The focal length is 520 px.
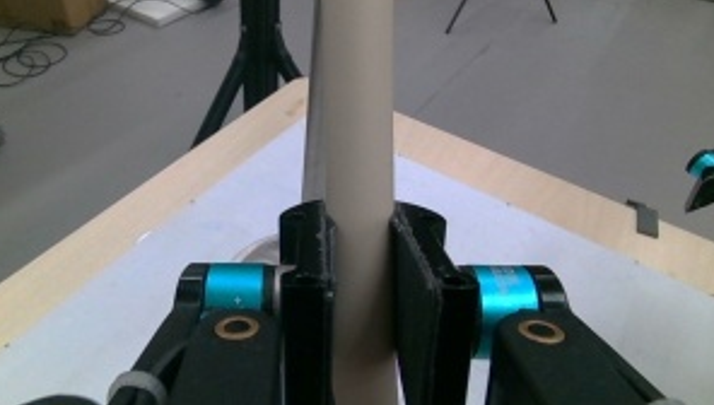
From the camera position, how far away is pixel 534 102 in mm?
2004

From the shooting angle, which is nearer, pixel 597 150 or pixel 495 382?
pixel 495 382

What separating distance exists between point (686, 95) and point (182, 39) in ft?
6.497

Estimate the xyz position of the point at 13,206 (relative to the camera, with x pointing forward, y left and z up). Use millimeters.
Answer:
(1276, 898, -8)

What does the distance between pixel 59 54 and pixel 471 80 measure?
154.5 centimetres

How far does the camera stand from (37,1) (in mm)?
1838

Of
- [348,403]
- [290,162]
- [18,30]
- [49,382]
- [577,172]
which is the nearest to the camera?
[348,403]

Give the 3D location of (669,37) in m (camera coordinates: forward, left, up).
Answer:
(2.562, -1.420, 0.755)

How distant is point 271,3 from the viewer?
1318 mm

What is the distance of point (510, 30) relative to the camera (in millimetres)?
2439

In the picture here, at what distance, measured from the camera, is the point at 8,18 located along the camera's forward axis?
189.6 cm

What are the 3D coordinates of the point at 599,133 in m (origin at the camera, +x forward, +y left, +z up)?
(1.905, -0.831, 0.236)

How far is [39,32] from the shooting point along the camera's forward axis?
192.4 centimetres

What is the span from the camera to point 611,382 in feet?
0.206

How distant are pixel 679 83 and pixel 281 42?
1713 mm

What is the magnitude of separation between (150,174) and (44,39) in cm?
92.9

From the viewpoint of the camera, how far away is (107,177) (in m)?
1.403

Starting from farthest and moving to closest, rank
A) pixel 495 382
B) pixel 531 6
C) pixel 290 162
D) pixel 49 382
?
1. pixel 531 6
2. pixel 290 162
3. pixel 49 382
4. pixel 495 382

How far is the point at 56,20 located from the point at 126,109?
0.613 meters

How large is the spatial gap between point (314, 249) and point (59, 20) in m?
2.237

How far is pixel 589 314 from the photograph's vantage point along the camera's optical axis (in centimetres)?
46.7

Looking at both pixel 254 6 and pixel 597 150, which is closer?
pixel 254 6

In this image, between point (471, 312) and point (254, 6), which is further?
point (254, 6)
